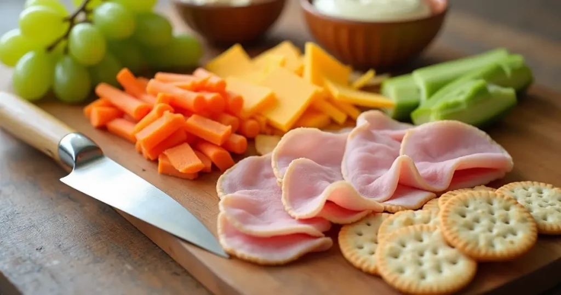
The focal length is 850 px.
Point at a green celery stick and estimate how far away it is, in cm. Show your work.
Pixel: (452, 71)
Opposite edges: (417, 84), (506, 49)
Size in the image = √((506 − 417)² + (84 − 49)²) = 96 px
Real size ≈ 7.6 cm
Distance from the camera = focal length × real size ÷ size in the image = 850 × 7.6 ÷ 96 = 67.3 cm
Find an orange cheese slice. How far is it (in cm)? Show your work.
Pixel: (288, 97)
Opposite edges: (281, 130), (293, 72)
Size in the image = √((293 − 281)² + (130 − 72)²) = 59 px
Real size ≈ 4.5 cm
Distance from the camera = focal length × real size ÷ size in the image = 850 × 4.5 ÷ 59 = 64.8 cm
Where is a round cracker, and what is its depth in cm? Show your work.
Pixel: (423, 262)
Opposite edges: (376, 250), (474, 275)
Size in the image = √((474 − 376)² + (275 − 250)²) = 101 px
Real size ≈ 5.7 cm
Distance from the camera = focal length × real size ÷ size in the image = 850 × 5.7 ÷ 101 = 48.0 cm
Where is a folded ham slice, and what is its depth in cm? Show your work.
Pixel: (318, 177)
Opposite edges: (285, 135), (352, 221)
Size in the image = √((352 − 285)² + (221 − 135)²) = 109 px
Real size ≈ 7.0 cm
Distance from the camera = focal length × real size ÷ size in the image = 850 × 7.0 ÷ 109 = 54.6 cm
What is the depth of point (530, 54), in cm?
80.8
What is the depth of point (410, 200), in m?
0.540
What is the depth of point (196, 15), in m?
0.787
